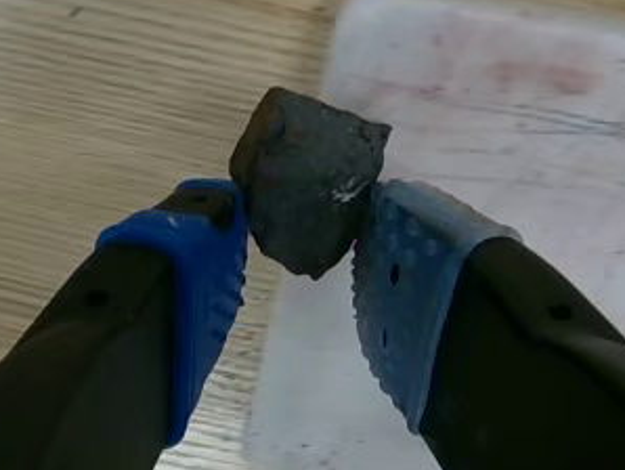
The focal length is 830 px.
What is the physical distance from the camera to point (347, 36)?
0.111 meters

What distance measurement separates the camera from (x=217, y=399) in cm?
16.8

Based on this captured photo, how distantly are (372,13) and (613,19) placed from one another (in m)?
0.032

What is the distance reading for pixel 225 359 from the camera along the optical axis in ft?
0.531

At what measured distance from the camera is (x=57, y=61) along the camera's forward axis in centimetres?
12.7

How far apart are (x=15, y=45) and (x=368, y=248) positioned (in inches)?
2.64

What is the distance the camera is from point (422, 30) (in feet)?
0.360

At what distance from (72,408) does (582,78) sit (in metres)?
0.076

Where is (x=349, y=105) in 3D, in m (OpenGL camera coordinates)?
(0.005, 0.020, -0.129)

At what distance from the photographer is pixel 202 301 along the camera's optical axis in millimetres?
124

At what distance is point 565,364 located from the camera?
0.096 m

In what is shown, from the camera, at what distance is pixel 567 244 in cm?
12.7

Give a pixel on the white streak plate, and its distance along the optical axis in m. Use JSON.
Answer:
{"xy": [537, 179], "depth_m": 0.121}

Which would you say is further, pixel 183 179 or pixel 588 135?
pixel 183 179

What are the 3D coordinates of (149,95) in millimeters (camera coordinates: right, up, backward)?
(-26, 22, -130)

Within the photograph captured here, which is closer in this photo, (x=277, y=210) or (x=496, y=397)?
(x=496, y=397)

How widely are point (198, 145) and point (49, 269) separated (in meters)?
0.041

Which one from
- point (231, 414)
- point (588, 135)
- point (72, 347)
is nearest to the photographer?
point (72, 347)
